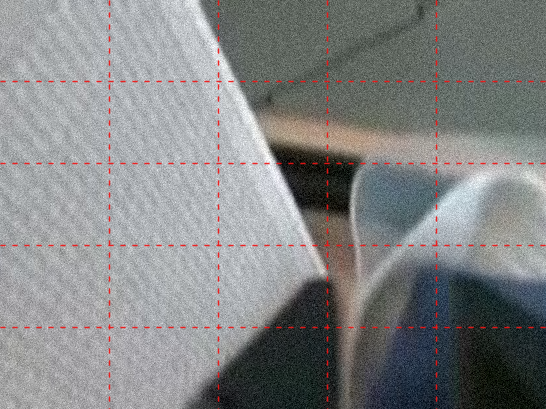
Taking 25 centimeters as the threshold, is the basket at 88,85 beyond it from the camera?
No.

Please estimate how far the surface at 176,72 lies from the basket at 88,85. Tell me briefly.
About 3.2 centimeters apart.

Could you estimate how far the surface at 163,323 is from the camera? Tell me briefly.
Roughly 24.4 centimeters from the viewpoint.

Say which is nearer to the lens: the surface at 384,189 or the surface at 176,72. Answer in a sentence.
The surface at 176,72 is in front.

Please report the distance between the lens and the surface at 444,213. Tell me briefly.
Close to 24.3 centimeters.

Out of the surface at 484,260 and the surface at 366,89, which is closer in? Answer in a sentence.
That would be the surface at 484,260.

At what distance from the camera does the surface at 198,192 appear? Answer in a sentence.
I'd say 24.1 centimeters.

